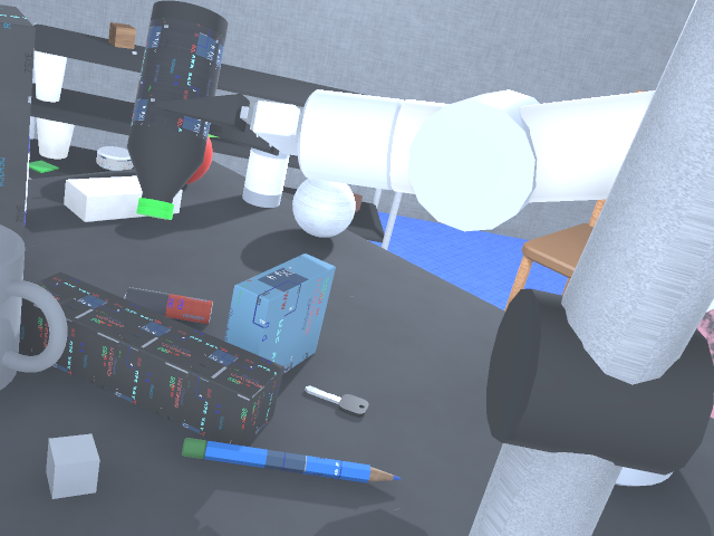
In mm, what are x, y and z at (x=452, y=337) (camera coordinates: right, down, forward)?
(84, 62, 675)

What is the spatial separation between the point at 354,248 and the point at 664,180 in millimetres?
578

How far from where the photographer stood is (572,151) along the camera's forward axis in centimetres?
52.4

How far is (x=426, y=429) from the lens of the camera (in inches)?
21.13

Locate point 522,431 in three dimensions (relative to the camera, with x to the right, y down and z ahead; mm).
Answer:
(62, 61, 285)

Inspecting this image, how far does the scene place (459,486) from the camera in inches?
19.17

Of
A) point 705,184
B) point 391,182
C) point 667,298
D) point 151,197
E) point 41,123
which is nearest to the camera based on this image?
point 705,184

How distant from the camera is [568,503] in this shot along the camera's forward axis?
0.30 m

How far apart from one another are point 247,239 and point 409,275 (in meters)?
0.17

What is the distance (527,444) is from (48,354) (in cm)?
29.5

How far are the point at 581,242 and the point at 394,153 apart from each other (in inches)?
60.53

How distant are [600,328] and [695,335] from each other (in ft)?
0.16

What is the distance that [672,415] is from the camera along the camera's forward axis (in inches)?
11.04

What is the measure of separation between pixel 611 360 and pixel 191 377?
0.27 m

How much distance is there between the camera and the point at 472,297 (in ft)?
2.51

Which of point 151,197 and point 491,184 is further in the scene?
point 151,197

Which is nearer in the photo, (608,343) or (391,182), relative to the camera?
(608,343)

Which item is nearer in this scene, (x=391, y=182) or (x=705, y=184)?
(x=705, y=184)

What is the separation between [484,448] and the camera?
0.53 meters

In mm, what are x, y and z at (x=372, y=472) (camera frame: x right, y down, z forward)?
(9, 125, 465)

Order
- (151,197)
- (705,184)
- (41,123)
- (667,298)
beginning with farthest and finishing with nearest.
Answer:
(41,123) → (151,197) → (667,298) → (705,184)

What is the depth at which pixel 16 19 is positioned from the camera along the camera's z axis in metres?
0.51

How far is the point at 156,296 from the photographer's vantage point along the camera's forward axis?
1.918 feet
